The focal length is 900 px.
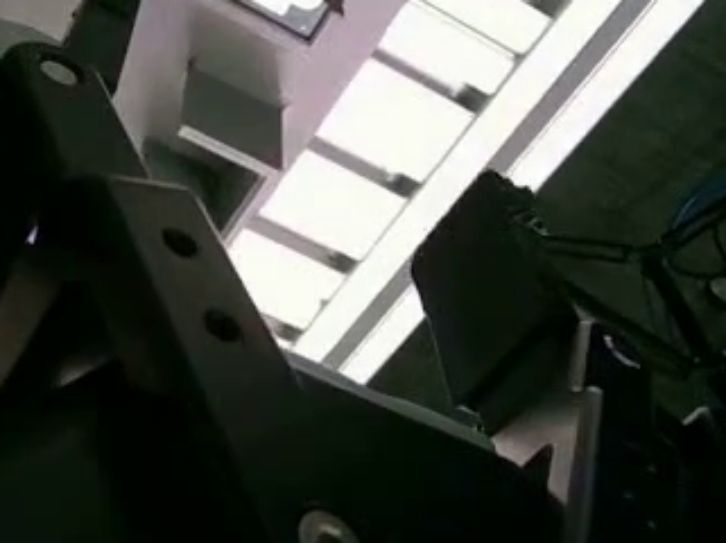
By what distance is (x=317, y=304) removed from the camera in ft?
1.16

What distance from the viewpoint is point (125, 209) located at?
0.281ft

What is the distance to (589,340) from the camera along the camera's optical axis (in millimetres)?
121

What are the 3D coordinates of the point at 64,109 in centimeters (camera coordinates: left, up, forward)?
(3.4, 1.8, 9.8)

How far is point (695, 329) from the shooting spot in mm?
1138

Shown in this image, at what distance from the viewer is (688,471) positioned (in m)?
0.11

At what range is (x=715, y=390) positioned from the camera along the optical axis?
3.570 feet

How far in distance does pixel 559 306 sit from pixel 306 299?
0.23m

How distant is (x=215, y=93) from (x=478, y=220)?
0.15 metres

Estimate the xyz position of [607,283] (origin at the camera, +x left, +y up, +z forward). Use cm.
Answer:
(-34.9, -1.4, 137.0)

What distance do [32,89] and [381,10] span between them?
7.42 inches

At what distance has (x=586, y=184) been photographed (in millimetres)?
1337

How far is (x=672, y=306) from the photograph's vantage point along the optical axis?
1.19 meters

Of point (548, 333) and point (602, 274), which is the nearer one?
point (548, 333)

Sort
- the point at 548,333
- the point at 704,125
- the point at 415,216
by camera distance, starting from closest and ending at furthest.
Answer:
1. the point at 548,333
2. the point at 415,216
3. the point at 704,125

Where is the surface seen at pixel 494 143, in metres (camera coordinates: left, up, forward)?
(-0.044, 0.044, 0.313)

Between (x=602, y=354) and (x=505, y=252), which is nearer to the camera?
(x=602, y=354)

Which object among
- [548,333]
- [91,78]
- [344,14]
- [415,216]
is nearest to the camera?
[91,78]

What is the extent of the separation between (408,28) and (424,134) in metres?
0.04

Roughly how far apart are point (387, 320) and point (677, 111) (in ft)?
3.40

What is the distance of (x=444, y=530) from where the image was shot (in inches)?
3.20

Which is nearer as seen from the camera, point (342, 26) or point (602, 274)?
point (342, 26)

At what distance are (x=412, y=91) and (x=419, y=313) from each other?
0.10 meters
